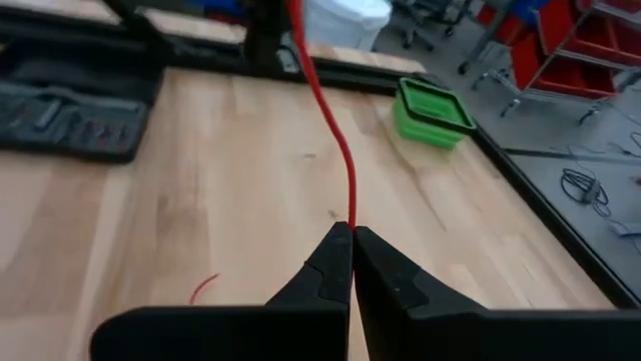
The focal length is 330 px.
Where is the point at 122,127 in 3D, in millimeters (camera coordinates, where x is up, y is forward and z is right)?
(55, 324, -201)

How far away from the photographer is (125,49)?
42.3 centimetres

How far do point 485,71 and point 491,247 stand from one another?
10.629 feet

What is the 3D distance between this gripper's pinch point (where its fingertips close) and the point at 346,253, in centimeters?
2.8

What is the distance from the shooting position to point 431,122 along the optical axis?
482mm

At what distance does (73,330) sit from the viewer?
0.211m

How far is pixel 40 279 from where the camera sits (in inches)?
8.90

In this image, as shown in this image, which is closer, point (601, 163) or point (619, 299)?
point (619, 299)

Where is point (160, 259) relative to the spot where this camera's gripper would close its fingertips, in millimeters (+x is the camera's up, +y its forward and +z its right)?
(-44, 152, -141)

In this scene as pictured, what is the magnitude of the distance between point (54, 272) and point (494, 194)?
0.504m

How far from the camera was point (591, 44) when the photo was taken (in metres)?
2.380

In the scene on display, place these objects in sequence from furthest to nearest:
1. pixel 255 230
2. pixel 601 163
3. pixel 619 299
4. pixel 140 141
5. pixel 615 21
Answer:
pixel 601 163, pixel 615 21, pixel 619 299, pixel 140 141, pixel 255 230

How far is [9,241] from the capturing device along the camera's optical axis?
0.779 feet

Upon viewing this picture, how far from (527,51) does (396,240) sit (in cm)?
299.7

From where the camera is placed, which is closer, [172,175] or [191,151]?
[172,175]

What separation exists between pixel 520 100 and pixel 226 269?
3.067 m

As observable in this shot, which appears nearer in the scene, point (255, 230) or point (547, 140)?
point (255, 230)

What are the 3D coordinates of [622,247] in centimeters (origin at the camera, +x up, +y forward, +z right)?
(-37.8, 187.3, 174.9)

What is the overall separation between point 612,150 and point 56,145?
12.657 ft

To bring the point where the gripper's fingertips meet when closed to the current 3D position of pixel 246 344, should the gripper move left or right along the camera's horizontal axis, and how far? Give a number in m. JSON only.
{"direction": "left", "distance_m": 0.019}

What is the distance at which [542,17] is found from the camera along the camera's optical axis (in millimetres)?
2518

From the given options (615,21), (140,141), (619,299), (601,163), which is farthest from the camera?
(601,163)

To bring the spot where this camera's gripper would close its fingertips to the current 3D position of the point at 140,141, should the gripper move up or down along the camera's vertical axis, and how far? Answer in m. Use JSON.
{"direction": "up", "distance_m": 0.060}

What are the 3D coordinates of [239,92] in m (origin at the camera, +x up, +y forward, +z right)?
(0.127, 0.460, -0.117)

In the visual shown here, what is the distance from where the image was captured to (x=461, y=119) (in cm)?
52.6

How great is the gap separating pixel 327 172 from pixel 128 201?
21.0cm

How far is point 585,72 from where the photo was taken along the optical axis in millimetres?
2767
